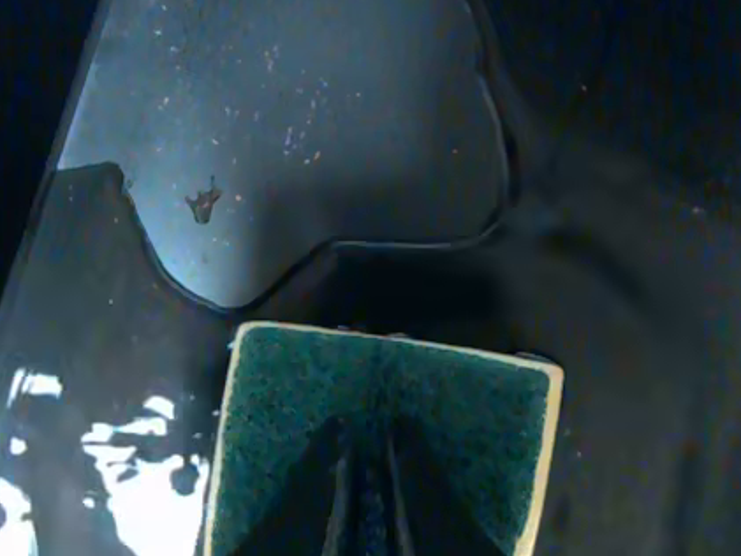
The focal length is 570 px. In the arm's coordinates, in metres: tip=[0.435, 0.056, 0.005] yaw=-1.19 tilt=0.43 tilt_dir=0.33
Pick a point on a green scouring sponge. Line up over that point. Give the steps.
Green scouring sponge: at (314, 375)
Spot straight below the gripper: (364, 446)
Offset right in the picture ≈ -0.009 m
Offset up in the picture ≈ 0.013 m
Picture right, in the arm's axes = (cos(yaw), sin(yaw)) = (cos(-1.19), sin(-1.19)) = (0.372, -0.928)
Picture up, in the arm's axes = (-sin(yaw), cos(yaw)) = (0.928, 0.372)
Move = offset right × picture right + offset up × picture up = -0.009 × (0.372, -0.928) + 0.013 × (0.928, 0.372) = (0.009, 0.013) m
Target = tip + move = (0.435, 0.056) + (0.009, 0.013) = (0.444, 0.069) m
Length of the move = √(0.009² + 0.013²) = 0.016 m
Lined up before the move (within 0.02 m)? 0.016 < 0.02, so yes
